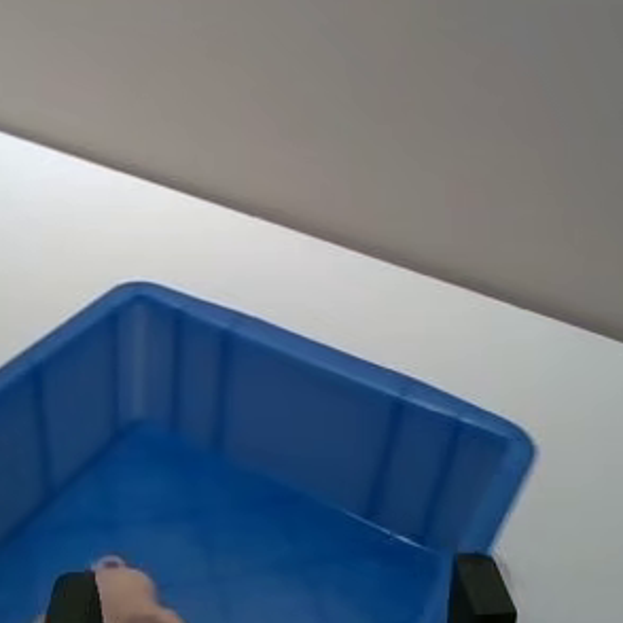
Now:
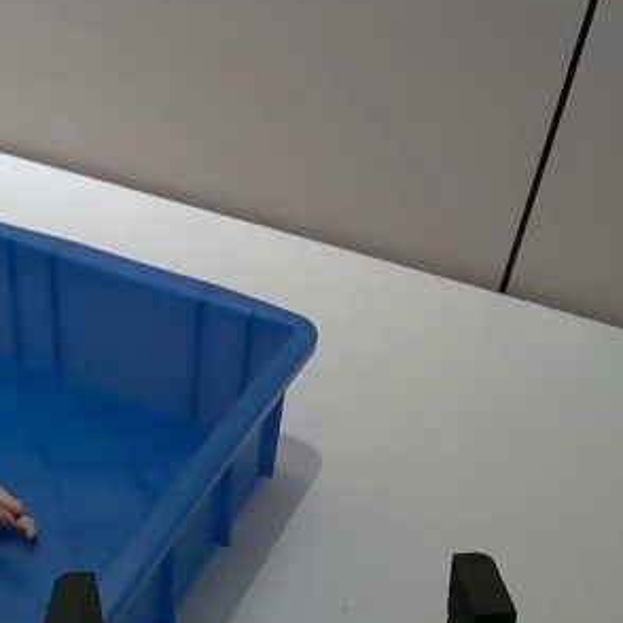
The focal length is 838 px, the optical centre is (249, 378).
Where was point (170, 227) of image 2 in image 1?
[329, 274]
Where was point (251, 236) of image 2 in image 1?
[417, 287]
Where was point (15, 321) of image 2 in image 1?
[177, 393]
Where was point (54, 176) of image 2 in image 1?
[202, 210]
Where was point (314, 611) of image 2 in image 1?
out of view
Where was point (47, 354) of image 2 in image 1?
[209, 432]
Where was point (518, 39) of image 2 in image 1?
out of view
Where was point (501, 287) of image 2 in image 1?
out of view
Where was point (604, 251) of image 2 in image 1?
out of view
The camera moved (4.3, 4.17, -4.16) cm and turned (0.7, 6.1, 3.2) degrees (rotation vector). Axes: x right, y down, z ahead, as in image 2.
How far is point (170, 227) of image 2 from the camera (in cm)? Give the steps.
Match in image 1: (329, 274)
Lens distortion: small
Without the rotation = (329, 274) rotated by (-0.7, -6.1, -3.2) degrees = (234, 283)
Parallax in x = 234 - 170 = 64 px
Pixels from centre = 234 - 249 = -15 px
Depth = (focal length * move right - pixels from centre * move ahead) / parallax = (838 * 4.3 - (-15) * (-4.16)) / 64 = (3603.4 - 62.4) / 64 = 3541 / 64 = 55.3 cm
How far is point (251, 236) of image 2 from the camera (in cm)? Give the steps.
Match in image 1: (417, 287)
Lens distortion: small
Without the rotation = (417, 287) rotated by (-0.7, -6.1, -3.2) degrees = (321, 292)
Parallax in x = 321 - 251 = 70 px
Pixels from centre = 321 - 249 = 72 px
Depth = (focal length * move right - pixels from centre * move ahead) / parallax = (838 * 4.3 - 72 * (-4.16)) / 70 = (3603.4 - (-299.52)) / 70 = 3902.92 / 70 = 55.8 cm
